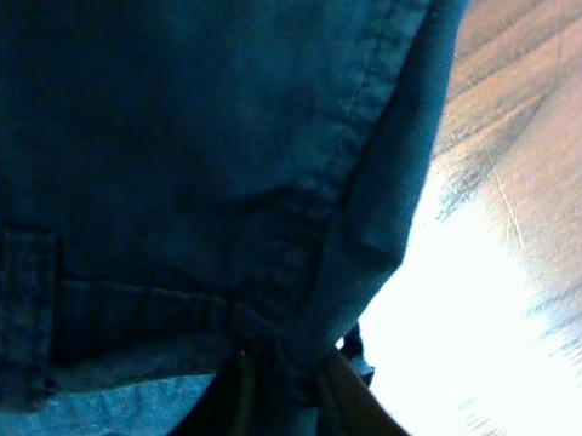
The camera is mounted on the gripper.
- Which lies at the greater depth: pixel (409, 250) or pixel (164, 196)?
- Pixel (409, 250)
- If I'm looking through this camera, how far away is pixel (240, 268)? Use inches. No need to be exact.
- 4 inches
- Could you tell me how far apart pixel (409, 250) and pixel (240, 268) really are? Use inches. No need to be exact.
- 2 inches
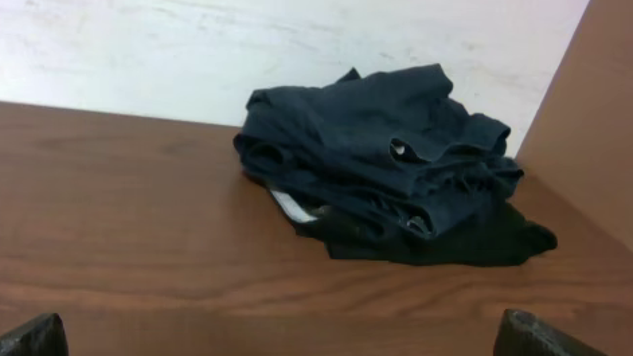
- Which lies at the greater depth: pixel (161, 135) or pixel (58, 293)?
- Pixel (161, 135)
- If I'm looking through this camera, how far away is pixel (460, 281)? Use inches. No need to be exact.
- 17 inches
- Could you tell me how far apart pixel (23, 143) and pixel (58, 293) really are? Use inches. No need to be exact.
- 10 inches
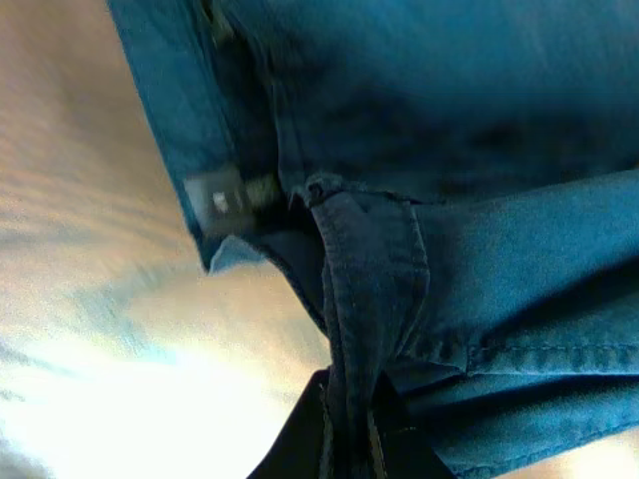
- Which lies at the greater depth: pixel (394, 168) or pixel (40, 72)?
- Pixel (394, 168)
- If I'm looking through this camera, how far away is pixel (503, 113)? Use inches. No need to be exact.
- 12 inches
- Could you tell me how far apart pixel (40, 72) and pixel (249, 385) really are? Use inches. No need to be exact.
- 8 inches
